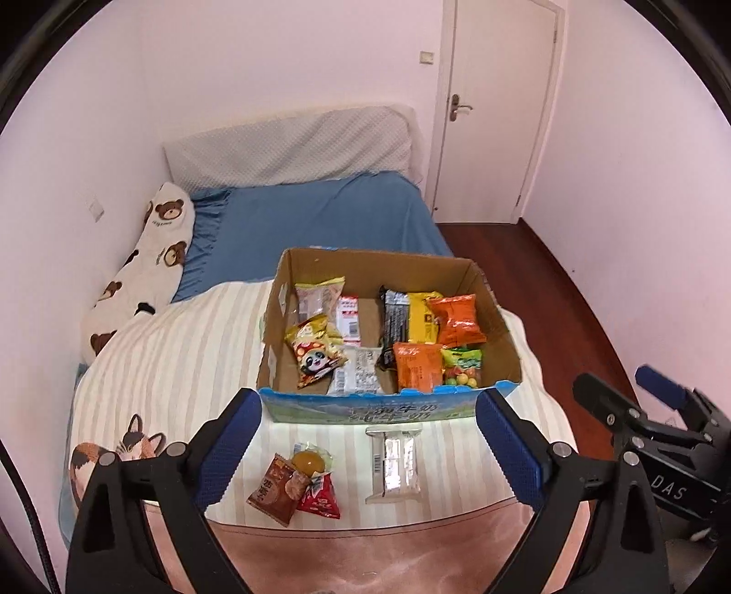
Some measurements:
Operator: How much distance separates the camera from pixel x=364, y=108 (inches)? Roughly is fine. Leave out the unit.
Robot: 49
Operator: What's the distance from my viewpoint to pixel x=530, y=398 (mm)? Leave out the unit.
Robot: 389
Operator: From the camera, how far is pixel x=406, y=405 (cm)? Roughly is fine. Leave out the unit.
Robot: 31
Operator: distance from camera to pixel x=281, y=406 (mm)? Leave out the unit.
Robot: 301
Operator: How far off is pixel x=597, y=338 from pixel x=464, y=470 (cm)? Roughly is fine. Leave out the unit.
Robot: 169
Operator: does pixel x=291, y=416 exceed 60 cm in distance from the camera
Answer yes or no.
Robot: no
